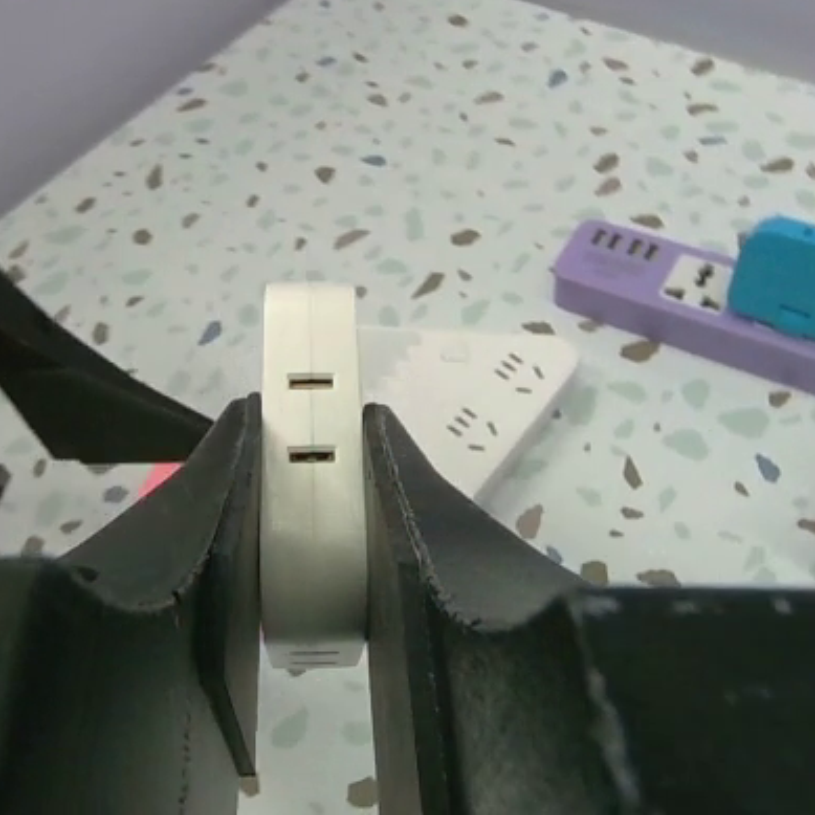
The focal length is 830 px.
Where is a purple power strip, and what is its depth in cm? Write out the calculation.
Pixel: (629, 279)
Endpoints: (691, 350), (723, 257)
Apparent size = sqrt((723 - 691)^2 + (350 - 257)^2) = 98 px
True size ≈ 5.4 cm
Depth = focal length * true size / apparent size = 830 * 5.4 / 98 = 45.7 cm
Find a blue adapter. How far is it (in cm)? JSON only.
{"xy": [811, 281], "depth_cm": 38.8}
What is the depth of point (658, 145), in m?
0.558
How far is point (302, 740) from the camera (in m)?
0.383
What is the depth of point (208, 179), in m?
0.653
